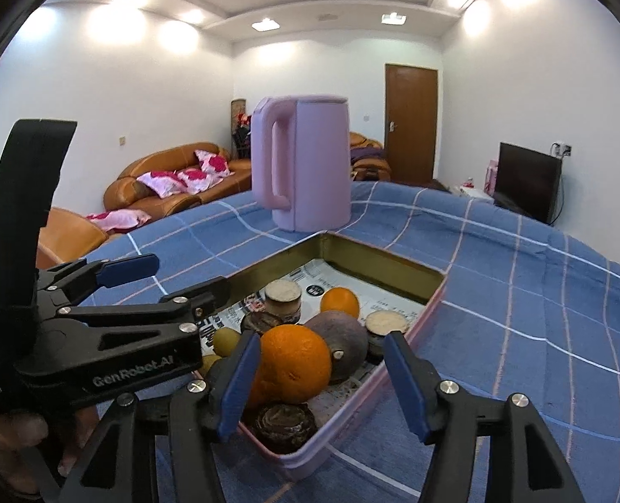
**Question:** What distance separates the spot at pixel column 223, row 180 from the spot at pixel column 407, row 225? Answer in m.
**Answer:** Roughly 2.657 meters in a straight line.

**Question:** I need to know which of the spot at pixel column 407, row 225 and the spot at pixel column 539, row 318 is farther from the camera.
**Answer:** Probably the spot at pixel column 407, row 225.

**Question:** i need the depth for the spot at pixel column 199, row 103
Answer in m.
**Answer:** Somewhere near 3.081 meters.

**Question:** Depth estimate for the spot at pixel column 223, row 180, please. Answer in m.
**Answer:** It's about 2.677 meters away.

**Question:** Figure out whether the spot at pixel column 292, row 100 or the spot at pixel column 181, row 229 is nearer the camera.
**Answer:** Should be the spot at pixel column 292, row 100.

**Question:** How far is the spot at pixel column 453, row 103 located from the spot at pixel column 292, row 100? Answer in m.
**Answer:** ~3.821 meters

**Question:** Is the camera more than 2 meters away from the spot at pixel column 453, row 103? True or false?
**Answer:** True.

